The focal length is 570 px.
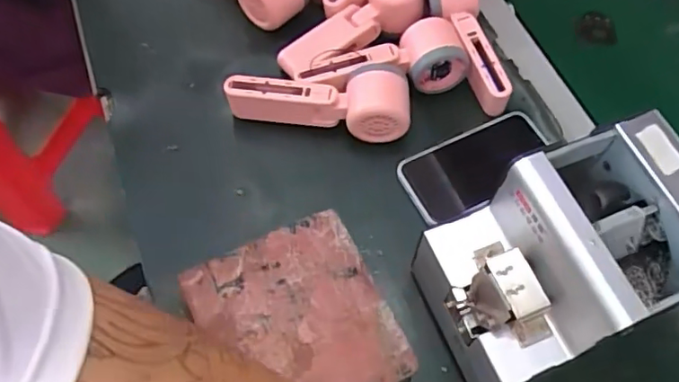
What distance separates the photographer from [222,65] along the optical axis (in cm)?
60.0

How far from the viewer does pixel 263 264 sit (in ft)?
1.461

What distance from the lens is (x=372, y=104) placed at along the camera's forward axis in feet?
1.669

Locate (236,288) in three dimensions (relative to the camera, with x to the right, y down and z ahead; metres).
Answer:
(-0.075, 0.072, 0.437)

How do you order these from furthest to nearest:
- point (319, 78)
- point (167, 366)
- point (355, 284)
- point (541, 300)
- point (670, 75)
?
point (670, 75), point (319, 78), point (355, 284), point (541, 300), point (167, 366)

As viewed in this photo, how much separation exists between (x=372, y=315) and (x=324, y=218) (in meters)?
0.086

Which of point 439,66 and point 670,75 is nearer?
point 439,66

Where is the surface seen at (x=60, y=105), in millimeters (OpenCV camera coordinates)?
(-552, -171, 1194)

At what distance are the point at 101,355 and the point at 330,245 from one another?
0.762 ft

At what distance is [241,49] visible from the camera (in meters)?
0.602

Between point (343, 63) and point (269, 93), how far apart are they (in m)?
0.075

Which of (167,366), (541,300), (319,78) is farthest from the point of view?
(319,78)

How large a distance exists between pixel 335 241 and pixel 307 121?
0.465 feet

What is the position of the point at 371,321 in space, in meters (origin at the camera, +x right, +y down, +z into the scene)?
(0.025, 0.096, 0.424)

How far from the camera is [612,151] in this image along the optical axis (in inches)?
15.69

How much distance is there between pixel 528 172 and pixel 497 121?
7.36 inches

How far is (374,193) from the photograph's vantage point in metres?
0.574

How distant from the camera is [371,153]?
553 mm

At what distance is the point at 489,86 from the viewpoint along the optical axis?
54.1cm

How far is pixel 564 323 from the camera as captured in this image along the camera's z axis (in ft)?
1.254

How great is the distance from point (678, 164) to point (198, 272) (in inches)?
13.82

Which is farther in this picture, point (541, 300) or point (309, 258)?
point (309, 258)

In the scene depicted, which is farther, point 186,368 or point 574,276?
point 574,276
